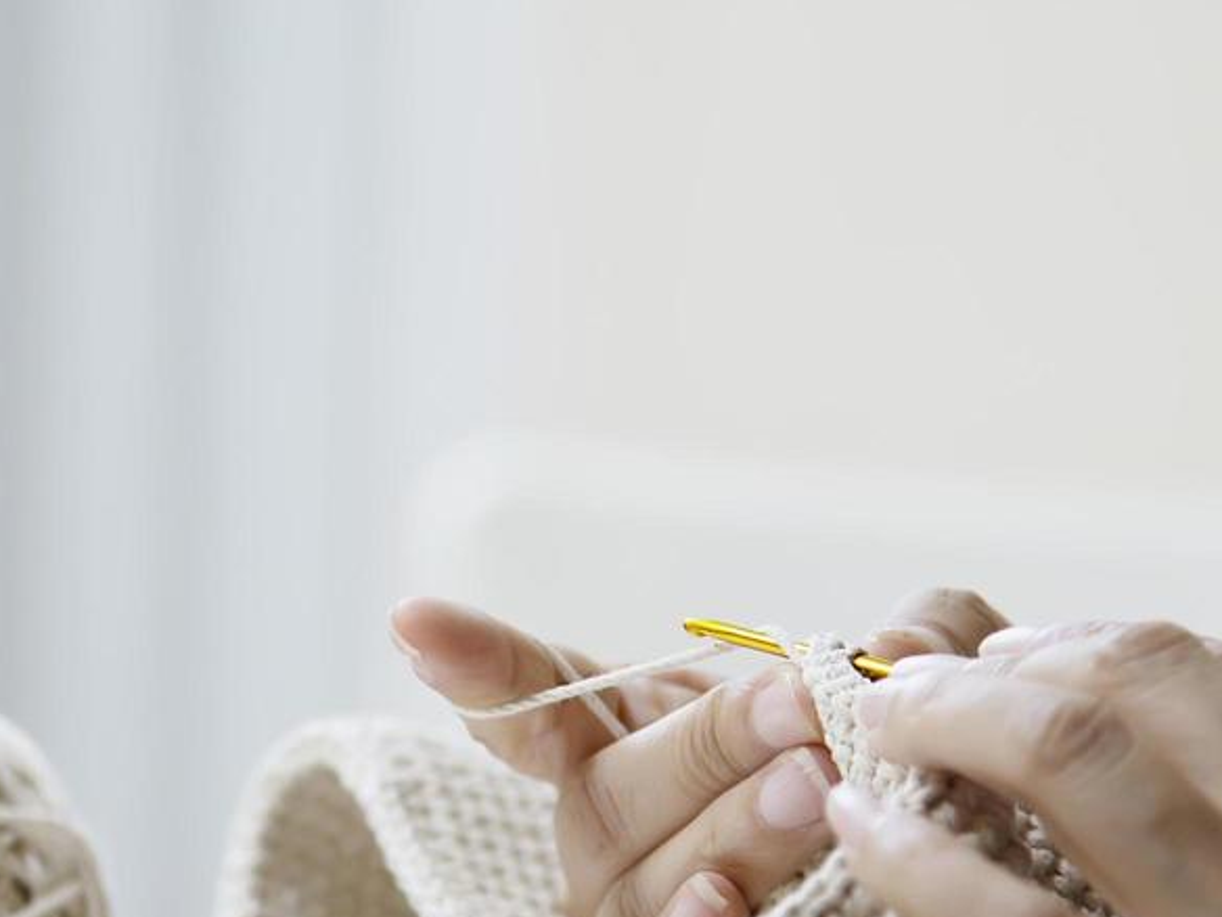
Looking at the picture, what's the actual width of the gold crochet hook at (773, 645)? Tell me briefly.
Width-wise, the gold crochet hook at (773, 645) comes in at 0.4 cm.

